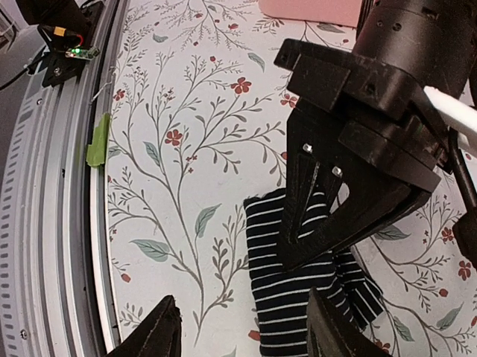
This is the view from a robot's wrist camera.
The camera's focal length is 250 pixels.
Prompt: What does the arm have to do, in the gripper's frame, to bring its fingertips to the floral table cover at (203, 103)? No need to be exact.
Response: Left: 3 cm, up: 5 cm, forward: 16 cm.

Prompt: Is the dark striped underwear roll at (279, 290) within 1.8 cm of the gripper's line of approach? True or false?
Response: False.

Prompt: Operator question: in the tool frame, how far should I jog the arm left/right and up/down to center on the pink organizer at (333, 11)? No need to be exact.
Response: Right: 10 cm, up: 16 cm.

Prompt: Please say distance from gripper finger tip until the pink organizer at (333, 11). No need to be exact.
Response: Roughly 29 cm.

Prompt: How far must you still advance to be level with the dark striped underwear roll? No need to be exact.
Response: Roughly 3 cm.

